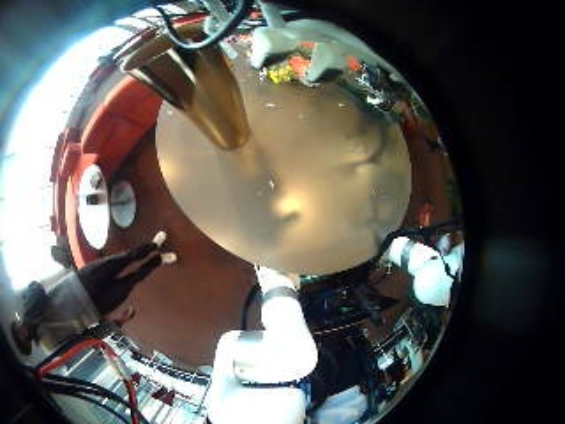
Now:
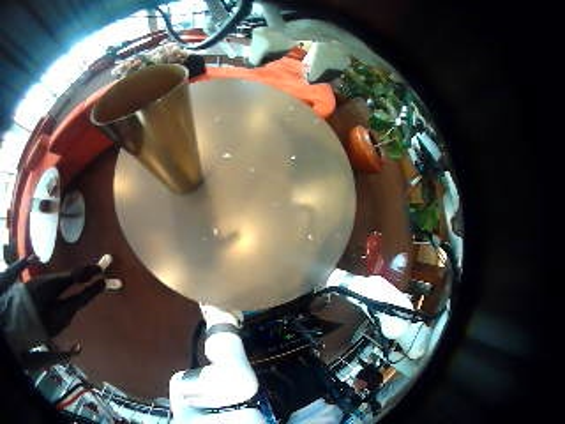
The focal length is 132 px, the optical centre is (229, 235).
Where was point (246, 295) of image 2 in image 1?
[307, 256]
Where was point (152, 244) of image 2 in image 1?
[205, 207]
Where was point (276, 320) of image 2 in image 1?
[332, 291]
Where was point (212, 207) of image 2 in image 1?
[264, 161]
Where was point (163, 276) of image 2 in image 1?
[219, 239]
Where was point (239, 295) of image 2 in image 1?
[299, 256]
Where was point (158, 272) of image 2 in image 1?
[213, 236]
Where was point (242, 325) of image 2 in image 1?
[299, 292]
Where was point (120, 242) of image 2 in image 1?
[174, 217]
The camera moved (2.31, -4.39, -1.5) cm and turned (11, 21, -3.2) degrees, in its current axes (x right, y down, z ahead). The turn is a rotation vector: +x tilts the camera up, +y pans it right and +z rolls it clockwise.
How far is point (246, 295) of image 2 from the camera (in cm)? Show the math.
In image 1: (307, 256)
Lens distortion: too large to triangulate
Depth ~ 36.3 cm
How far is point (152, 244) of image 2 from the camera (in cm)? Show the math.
In image 1: (205, 207)
Lens distortion: too large to triangulate
Depth ~ 32.4 cm
